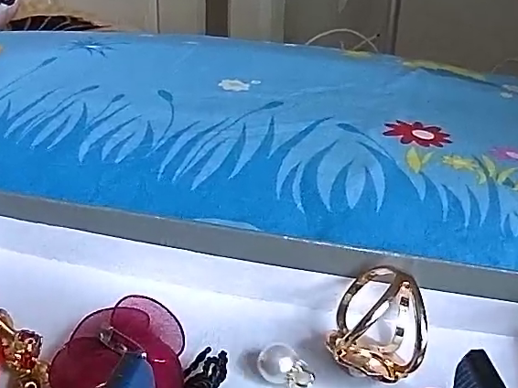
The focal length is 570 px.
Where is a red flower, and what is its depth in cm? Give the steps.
Location: (415, 133)
Edges: (383, 129), (451, 138)
Span in pixels = √((451 - 383)² + (138 - 129)²) = 69 px
Actual span ≈ 4.3 cm
Distance from the camera = focal length · actual span / span in pixels = 570 · 4.3 / 69 = 35.5 cm
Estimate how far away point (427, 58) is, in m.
0.747
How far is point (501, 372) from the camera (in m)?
0.190
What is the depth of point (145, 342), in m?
0.169
